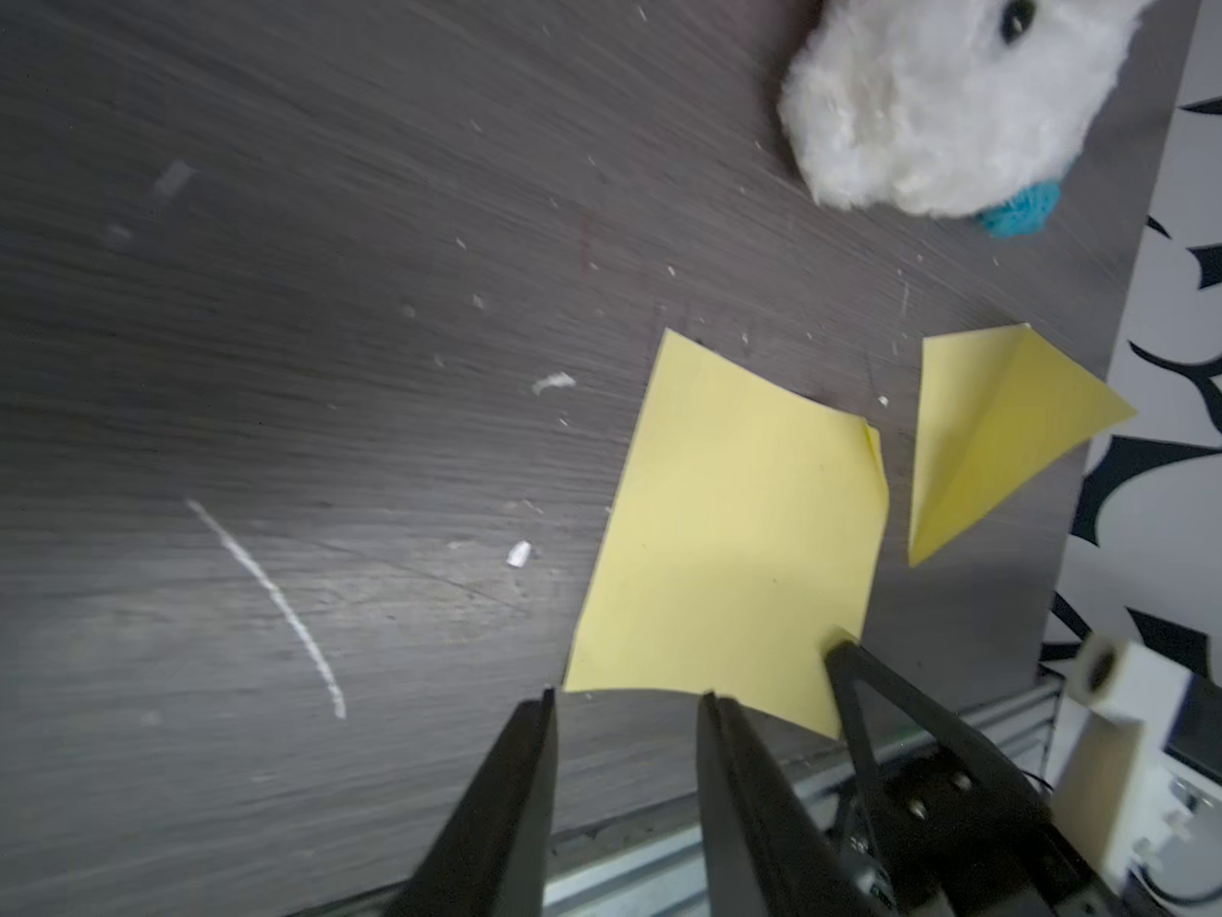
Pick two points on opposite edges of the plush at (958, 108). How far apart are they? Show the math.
Physical size ≈ 13.9 cm
Endpoints: (779, 108), (1098, 108)
Size in pixels = 1098 - 779 = 319 px
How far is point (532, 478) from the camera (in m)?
0.188
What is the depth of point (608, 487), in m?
0.206
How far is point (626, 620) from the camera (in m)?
0.221
